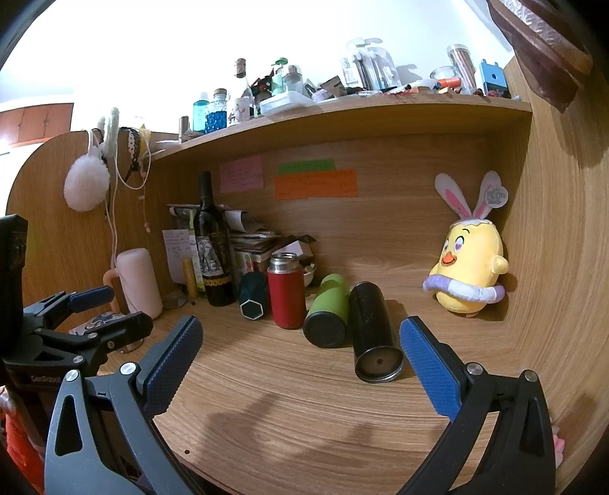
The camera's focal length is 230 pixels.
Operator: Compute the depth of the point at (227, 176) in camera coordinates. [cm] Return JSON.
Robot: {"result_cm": 62.8}
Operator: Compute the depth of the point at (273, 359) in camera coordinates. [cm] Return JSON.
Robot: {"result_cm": 32.5}
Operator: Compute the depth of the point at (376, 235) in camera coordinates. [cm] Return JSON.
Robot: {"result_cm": 51.8}
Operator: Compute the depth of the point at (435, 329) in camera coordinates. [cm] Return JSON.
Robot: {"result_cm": 33.8}
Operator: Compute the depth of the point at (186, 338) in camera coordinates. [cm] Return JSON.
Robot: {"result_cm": 9.0}
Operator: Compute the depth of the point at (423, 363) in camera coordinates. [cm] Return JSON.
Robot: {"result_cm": 8.1}
